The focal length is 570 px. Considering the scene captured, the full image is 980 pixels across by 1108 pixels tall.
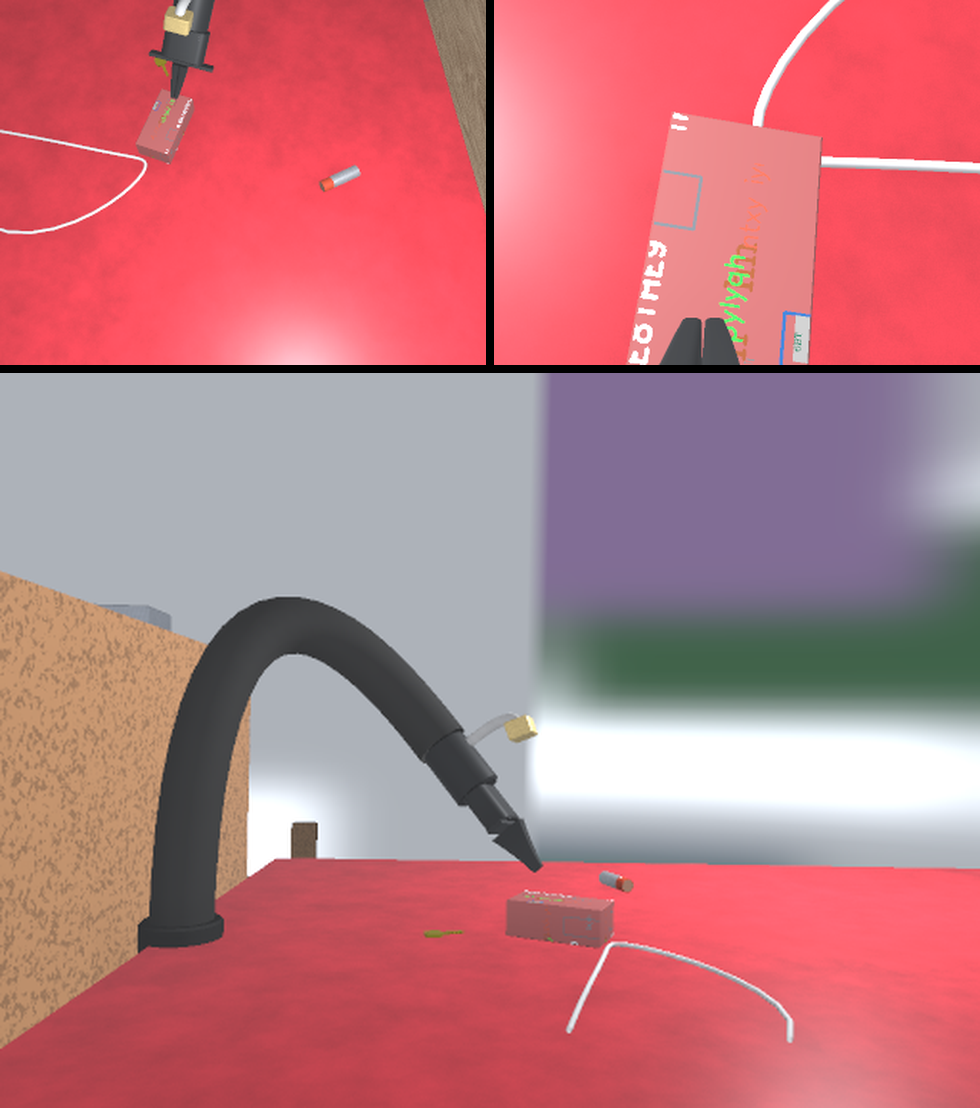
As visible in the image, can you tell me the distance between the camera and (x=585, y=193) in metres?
0.24

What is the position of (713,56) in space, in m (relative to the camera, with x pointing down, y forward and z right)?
(-0.062, 0.283, -0.012)

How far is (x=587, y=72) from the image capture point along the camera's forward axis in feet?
0.88

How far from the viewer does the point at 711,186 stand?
207 millimetres

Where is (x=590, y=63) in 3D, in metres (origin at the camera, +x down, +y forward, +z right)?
(-0.056, 0.271, -0.070)

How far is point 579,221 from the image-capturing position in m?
0.24

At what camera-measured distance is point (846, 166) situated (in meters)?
0.26

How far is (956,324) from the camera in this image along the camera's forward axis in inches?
9.62

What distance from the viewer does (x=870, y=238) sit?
10.04 inches

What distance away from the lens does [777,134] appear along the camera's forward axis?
8.66 inches

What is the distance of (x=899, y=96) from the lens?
0.29 m

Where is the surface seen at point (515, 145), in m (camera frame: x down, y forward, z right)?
(-0.016, 0.248, -0.098)
